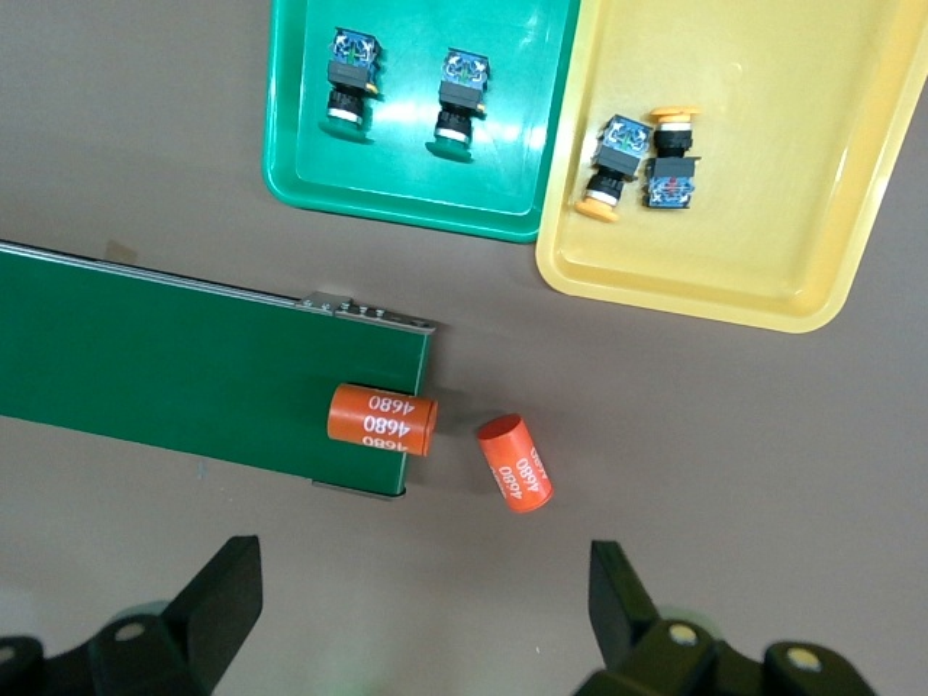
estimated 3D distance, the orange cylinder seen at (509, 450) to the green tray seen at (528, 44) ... 34.3 centimeters
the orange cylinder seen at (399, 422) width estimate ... 4.5 centimeters
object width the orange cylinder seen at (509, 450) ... 4.2 centimeters
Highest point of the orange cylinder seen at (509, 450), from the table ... 4.7 centimeters
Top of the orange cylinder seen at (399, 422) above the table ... 10.0 centimeters
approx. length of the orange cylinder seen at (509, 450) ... 9.1 centimeters
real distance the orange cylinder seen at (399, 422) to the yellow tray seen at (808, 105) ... 42.0 centimeters
